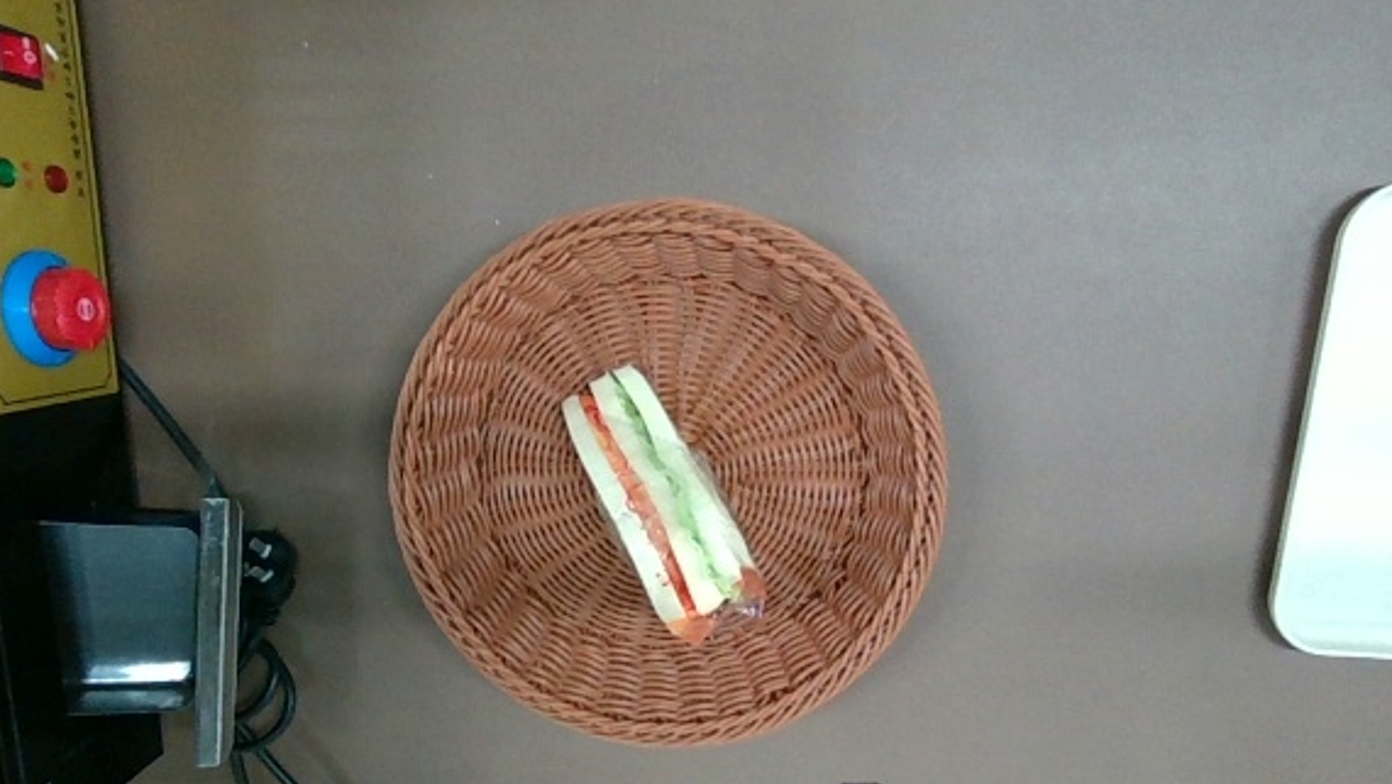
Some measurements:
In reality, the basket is 292 mm wide.
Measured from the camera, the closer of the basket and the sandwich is the sandwich.
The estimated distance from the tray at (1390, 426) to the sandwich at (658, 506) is 414 mm.
